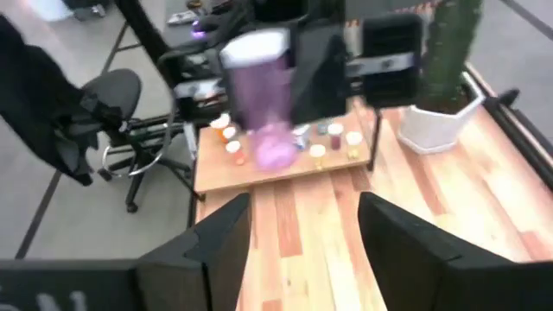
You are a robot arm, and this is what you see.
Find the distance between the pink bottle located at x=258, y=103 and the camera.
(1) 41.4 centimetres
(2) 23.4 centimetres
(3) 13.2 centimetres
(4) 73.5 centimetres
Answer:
(3) 13.2 centimetres
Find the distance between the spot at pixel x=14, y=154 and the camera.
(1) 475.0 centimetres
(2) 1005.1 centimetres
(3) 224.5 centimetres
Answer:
(3) 224.5 centimetres
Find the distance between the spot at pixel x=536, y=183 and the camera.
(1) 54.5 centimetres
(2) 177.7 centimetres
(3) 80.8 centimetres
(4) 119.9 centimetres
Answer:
(1) 54.5 centimetres
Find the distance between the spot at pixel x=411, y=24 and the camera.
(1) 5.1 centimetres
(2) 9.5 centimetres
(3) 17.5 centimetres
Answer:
(3) 17.5 centimetres
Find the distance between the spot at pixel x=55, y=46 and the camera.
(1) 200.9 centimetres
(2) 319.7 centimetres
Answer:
(2) 319.7 centimetres
